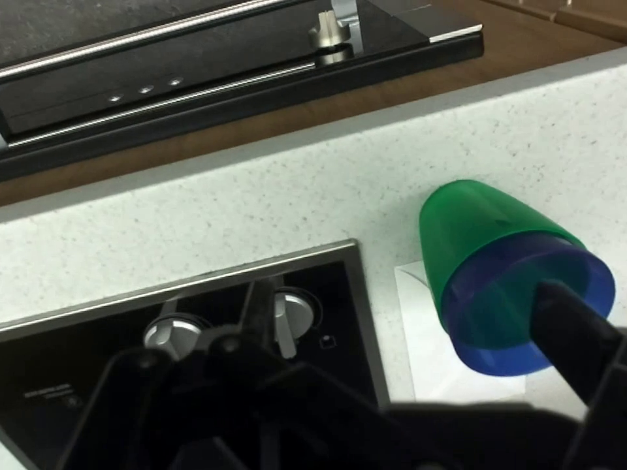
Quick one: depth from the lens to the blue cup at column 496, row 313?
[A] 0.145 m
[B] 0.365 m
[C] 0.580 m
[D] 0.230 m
D

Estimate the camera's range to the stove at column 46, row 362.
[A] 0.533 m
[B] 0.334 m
B

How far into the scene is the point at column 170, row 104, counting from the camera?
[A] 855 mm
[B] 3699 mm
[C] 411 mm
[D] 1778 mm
C

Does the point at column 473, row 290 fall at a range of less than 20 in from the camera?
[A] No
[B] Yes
B

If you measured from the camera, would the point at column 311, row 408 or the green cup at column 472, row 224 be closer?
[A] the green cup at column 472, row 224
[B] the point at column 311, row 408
B

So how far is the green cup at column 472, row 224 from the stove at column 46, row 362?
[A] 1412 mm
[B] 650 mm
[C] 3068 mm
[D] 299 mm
D

